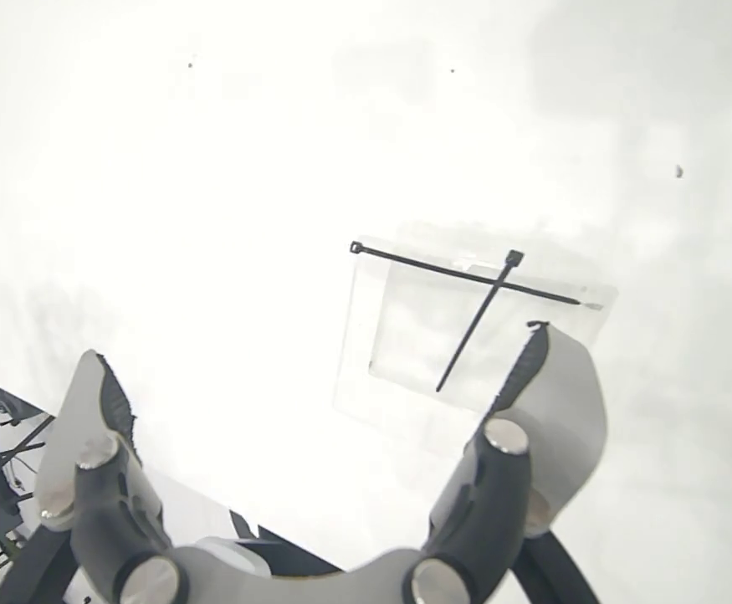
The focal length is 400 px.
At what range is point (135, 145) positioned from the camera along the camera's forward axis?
0.843 feet

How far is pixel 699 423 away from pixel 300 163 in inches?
8.59

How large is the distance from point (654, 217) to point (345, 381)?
0.164m

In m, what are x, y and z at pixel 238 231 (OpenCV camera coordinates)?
(-0.084, -0.046, 0.242)

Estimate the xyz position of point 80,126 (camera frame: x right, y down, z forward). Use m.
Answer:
(-0.222, -0.138, 0.274)

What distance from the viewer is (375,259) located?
0.695ft

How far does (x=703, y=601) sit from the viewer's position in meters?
0.191

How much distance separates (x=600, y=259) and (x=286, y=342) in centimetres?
17.3

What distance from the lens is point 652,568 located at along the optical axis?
19.6 centimetres

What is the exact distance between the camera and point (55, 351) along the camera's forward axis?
0.397 m

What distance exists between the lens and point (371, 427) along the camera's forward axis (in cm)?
24.1

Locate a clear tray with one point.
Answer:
(362, 330)

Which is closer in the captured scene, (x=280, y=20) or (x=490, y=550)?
(x=490, y=550)

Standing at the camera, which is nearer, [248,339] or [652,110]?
[652,110]

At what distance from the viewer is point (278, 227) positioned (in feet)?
0.755

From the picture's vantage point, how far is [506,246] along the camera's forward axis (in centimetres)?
18.6

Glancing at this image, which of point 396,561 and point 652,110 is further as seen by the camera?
point 652,110

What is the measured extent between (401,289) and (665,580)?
0.189 metres
